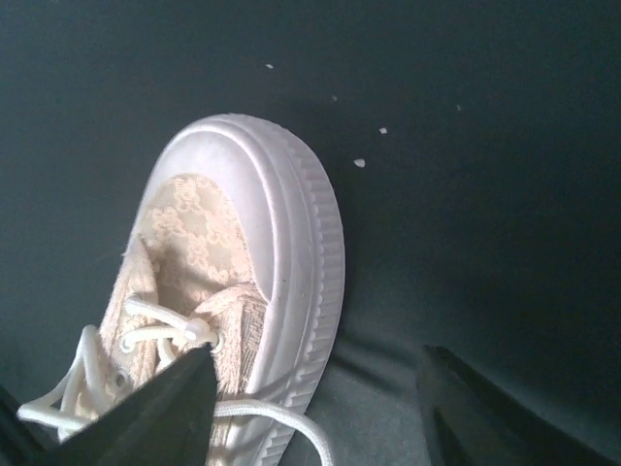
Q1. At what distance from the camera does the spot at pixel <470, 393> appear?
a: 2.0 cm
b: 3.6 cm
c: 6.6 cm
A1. c: 6.6 cm

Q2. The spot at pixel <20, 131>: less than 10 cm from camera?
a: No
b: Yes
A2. a: No

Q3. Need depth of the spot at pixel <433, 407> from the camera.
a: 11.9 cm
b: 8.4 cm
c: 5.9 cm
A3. b: 8.4 cm

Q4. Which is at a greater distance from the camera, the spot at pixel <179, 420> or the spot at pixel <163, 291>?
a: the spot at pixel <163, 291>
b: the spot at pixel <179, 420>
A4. a: the spot at pixel <163, 291>

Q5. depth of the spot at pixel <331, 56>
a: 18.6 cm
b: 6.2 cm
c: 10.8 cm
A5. a: 18.6 cm

